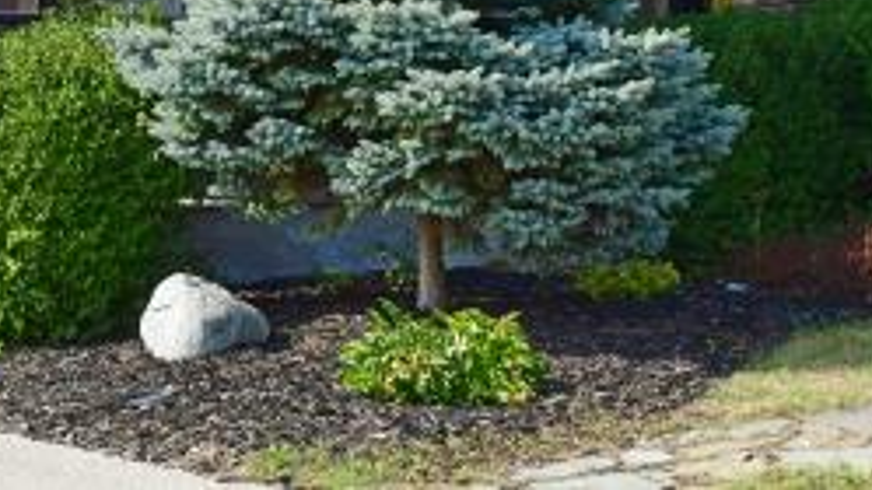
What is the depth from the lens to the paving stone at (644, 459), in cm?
751.2
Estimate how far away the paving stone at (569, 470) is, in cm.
736.5
